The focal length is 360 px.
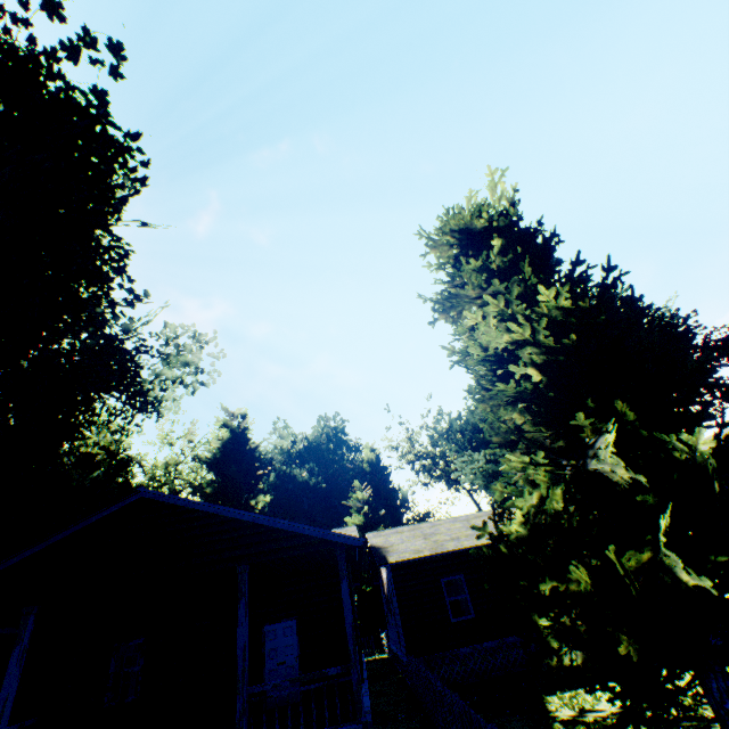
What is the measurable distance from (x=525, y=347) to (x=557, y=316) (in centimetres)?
105

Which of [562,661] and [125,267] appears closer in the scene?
[562,661]

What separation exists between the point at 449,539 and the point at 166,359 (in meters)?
21.0

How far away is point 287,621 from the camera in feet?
41.7

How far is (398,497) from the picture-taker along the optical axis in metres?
69.4

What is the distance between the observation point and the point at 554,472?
22.6 ft

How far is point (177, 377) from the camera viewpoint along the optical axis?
25.7m

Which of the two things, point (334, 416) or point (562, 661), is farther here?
point (334, 416)

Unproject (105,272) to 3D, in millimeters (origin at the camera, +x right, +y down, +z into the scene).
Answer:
(-11842, -4190, 16656)

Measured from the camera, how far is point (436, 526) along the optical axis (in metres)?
20.3

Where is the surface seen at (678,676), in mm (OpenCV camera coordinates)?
(5041, 5005, 5855)

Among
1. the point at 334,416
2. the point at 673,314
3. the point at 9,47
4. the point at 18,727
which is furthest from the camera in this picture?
the point at 334,416

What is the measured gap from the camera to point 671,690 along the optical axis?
17.3ft

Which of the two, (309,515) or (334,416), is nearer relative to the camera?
(309,515)

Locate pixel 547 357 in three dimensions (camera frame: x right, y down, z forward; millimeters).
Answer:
(4083, -165, 8141)

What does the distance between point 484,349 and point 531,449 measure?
246 centimetres

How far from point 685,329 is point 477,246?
3541cm

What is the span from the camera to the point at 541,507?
277 inches

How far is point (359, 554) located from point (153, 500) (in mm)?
5968

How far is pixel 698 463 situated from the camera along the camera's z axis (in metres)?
5.24

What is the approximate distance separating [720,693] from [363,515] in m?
38.1

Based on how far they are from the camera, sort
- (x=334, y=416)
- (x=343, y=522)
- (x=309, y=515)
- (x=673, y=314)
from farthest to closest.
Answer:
(x=334, y=416), (x=343, y=522), (x=309, y=515), (x=673, y=314)

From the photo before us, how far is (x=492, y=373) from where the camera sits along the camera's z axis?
899 centimetres
